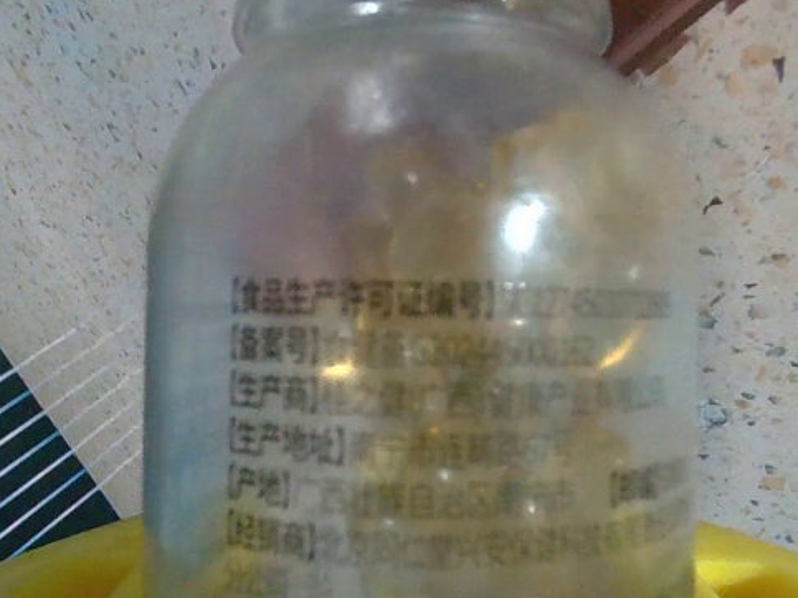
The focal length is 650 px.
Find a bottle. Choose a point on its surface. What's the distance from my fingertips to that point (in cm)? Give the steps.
Where the fingertips would meet: at (416, 529), depth ≈ 9.3 cm
Bottle: at (420, 435), depth ≈ 4.7 cm
Forward = object depth - fingertip depth = 4.7 - 9.3 = -4.6 cm
Right of the fingertips ≈ 0.0 cm
Down from the fingertips ≈ -2.4 cm
Distance = √(forward² + right² + down²) = √((-4.6)² + 0.0² + (-2.4)²) = 5.2 cm
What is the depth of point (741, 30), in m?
0.082
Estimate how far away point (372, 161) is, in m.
0.050
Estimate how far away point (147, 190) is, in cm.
19.1
